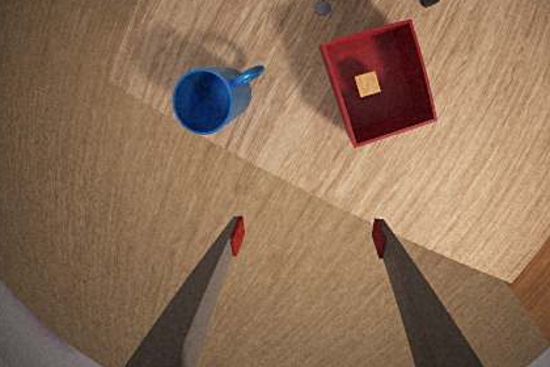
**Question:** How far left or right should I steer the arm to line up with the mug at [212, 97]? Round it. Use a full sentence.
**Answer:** The lateral move that lines the hand up with the mug at [212, 97] is 0.14 m to the left.

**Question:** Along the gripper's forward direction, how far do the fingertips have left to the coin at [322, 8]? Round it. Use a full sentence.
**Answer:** Moving straight along its axis, the tool tip reaches the level of the coin at [322, 8] after 0.24 m.

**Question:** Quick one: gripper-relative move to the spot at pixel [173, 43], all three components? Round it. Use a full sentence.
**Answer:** To touch the spot at pixel [173, 43], the robot must shift its gripper 0.20 m to the left, 0.13 m up and 0.24 m forward.

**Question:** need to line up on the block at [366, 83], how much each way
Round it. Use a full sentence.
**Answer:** Lining the jaws up with the block at [366, 83] requires a translation of 0.07 m to the right and 0.07 m up.

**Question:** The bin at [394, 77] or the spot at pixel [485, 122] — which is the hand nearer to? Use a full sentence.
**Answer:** Out of the bin at [394, 77] and the spot at pixel [485, 122], the TCP is closer to the bin at [394, 77].

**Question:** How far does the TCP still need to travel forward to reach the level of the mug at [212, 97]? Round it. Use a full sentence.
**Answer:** The along-axis distance from the fingertips to the mug at [212, 97] works out to 0.24 m.

